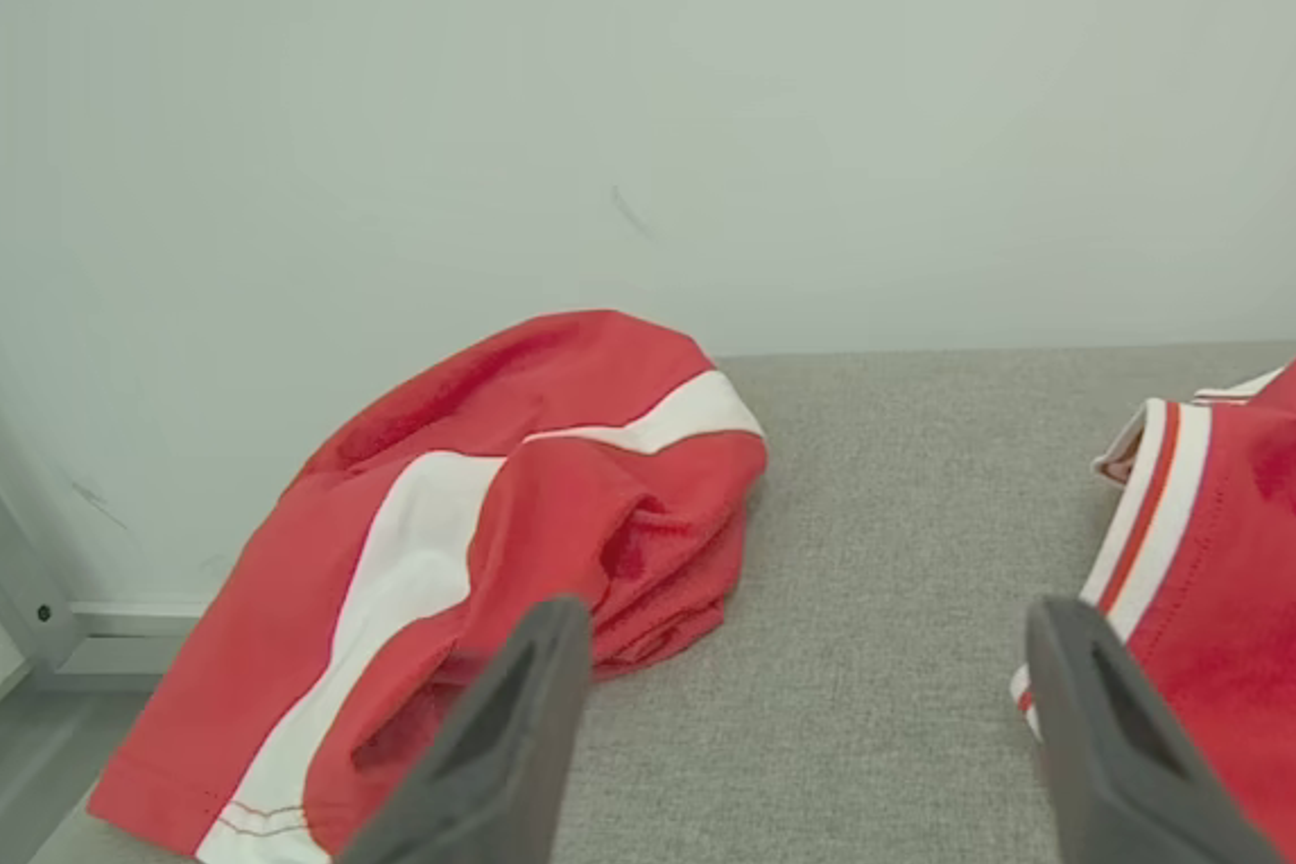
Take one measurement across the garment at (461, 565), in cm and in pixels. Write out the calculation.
True size ≈ 21.4 cm
Edge pixels: (95, 789), (736, 398)
Size in the image = √((736 − 95)² + (789 − 398)²) = 751 px
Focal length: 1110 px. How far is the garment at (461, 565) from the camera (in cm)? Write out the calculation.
Depth = focal length × true size ÷ size in the image = 1110 × 21.4 ÷ 751 = 31.6 cm
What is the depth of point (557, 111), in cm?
58.1
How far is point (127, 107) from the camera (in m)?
0.608
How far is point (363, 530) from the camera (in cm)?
31.9
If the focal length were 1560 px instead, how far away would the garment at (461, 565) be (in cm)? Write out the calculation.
Depth = focal length × true size ÷ size in the image = 1560 × 21.4 ÷ 751 = 44.5 cm
